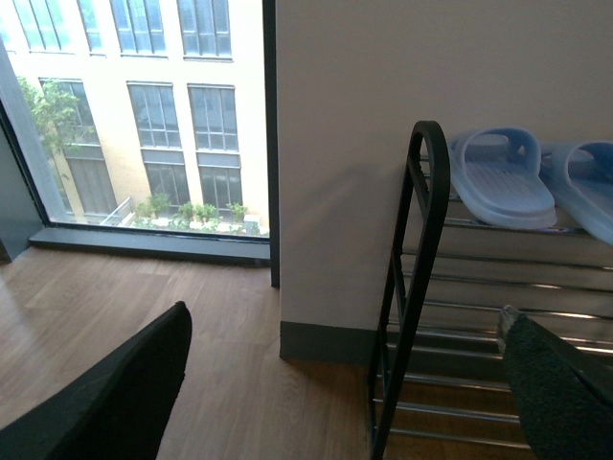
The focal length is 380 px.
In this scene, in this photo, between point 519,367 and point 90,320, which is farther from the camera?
point 90,320

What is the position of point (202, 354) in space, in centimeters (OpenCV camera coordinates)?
(-22.3, 25.3, 81.9)

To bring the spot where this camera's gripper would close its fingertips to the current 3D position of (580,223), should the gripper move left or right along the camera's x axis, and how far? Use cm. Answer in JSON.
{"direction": "right", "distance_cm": 27.4}

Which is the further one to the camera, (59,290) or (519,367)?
(59,290)

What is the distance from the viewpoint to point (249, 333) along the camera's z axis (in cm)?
86.7

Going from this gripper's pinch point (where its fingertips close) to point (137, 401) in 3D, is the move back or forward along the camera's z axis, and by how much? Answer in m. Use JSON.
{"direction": "back", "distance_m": 0.028}

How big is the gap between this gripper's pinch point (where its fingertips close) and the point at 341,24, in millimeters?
432

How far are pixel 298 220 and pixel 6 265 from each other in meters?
0.967

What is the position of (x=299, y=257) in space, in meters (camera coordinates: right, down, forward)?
(-0.012, 0.036, 0.647)

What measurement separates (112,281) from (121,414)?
1.067 metres

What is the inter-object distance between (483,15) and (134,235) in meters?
1.079

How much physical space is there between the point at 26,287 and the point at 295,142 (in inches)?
35.44

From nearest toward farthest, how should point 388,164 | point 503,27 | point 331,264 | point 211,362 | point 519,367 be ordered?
point 519,367
point 503,27
point 388,164
point 331,264
point 211,362

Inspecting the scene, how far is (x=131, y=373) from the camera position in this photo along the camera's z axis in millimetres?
72

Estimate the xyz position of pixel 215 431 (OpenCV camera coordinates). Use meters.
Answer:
(-0.164, 0.350, 0.679)

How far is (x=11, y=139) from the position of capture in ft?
3.549

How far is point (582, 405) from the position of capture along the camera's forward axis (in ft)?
0.231

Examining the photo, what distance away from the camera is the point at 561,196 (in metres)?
0.409

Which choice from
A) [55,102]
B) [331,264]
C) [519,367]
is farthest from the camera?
[55,102]

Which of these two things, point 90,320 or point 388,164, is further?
point 90,320

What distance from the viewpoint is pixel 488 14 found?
418 millimetres

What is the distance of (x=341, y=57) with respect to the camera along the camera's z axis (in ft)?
1.509

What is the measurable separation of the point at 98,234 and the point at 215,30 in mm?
726

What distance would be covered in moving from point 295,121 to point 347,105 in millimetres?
71

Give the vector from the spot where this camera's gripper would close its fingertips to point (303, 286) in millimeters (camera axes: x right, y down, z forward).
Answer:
(-15, 69, 590)

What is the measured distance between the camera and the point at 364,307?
698 mm

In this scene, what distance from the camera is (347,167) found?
53.3 centimetres
